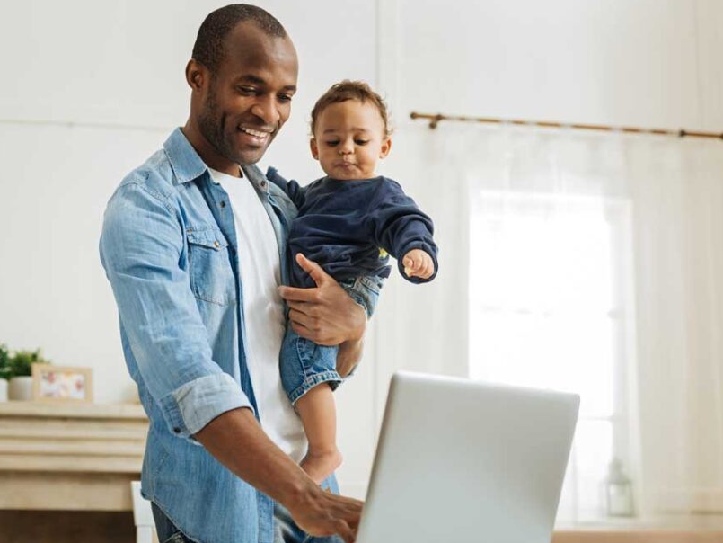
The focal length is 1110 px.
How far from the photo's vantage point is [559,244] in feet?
15.3

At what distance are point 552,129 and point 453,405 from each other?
12.8 feet

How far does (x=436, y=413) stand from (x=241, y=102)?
0.68 metres

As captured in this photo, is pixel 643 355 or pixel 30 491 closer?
pixel 30 491

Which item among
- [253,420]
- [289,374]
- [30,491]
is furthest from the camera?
[30,491]

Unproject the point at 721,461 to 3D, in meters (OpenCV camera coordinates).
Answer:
(1.52, 0.80, 4.68)

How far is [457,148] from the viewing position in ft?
15.5

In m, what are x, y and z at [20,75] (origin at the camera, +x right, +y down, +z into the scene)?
(-1.37, -0.79, 4.50)

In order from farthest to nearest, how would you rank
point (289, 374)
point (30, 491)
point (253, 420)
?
point (30, 491) → point (289, 374) → point (253, 420)

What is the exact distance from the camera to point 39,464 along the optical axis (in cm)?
370

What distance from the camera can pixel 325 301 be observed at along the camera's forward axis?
162 centimetres

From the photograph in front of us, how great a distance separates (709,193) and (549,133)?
30.4 inches

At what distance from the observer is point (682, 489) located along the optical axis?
15.0 feet

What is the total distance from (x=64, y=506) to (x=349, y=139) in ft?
7.16

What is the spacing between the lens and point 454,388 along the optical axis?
107cm

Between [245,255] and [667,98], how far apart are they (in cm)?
380

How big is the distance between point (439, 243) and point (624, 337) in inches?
35.2

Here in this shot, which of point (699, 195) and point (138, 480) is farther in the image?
point (699, 195)

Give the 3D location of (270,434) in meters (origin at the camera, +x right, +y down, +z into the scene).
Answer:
(-0.13, 0.23, 1.57)

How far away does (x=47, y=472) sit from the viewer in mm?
3744

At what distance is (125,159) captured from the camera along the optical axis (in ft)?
14.6

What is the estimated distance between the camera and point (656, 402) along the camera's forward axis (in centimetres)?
464

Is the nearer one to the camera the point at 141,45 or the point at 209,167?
the point at 209,167
